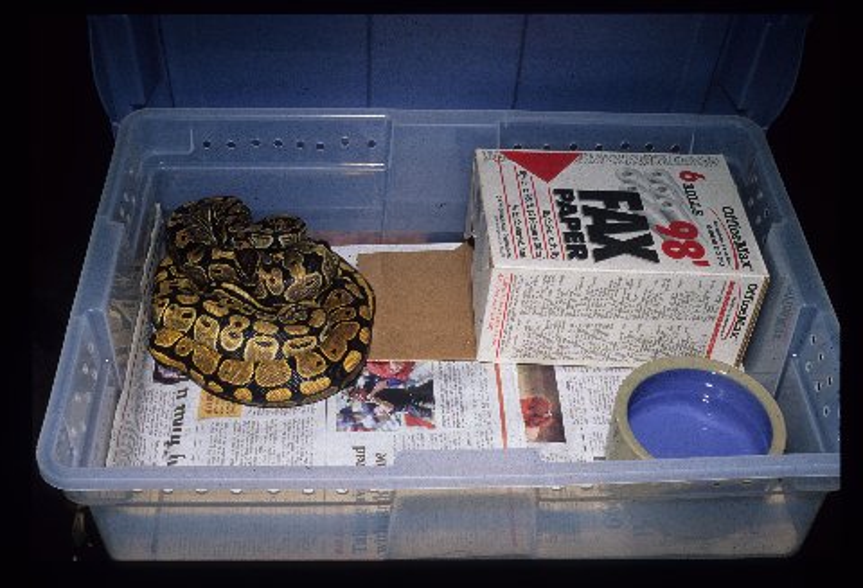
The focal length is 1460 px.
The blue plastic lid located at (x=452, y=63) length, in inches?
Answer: 21.8 inches
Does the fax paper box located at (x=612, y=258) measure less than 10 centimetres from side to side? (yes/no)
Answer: no
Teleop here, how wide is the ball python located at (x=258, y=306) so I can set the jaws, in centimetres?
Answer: 17.6 centimetres
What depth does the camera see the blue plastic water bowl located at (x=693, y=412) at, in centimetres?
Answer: 108.6 centimetres
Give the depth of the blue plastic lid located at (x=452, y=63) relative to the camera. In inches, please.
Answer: 45.5 inches
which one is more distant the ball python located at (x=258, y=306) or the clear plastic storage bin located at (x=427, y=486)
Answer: the ball python
